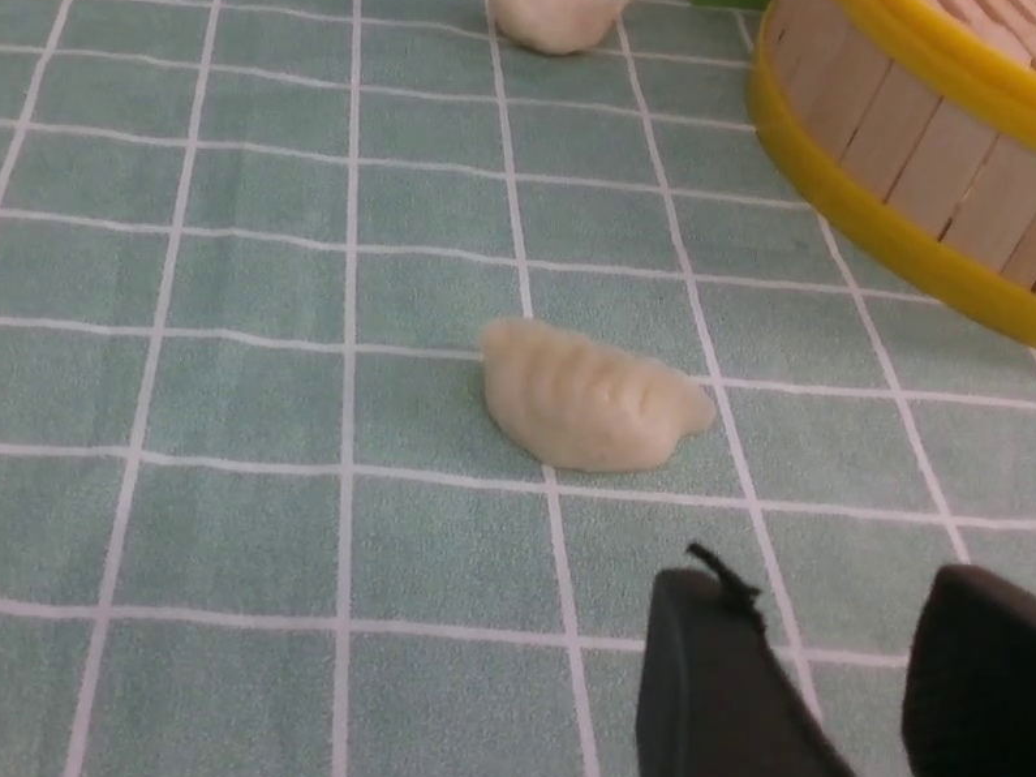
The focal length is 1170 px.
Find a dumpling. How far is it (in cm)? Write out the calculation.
Position in the image: (598, 408)
Endpoints: (484, 373), (681, 438)
Apparent span = sqrt((681 - 484)^2 + (438 - 373)^2) = 207 px
Actual span ≈ 4.9 cm
Depth = focal length * actual span / apparent span = 1170 * 4.9 / 207 = 27.7 cm
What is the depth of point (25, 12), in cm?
38.4
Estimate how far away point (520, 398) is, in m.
0.276
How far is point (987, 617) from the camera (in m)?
0.104
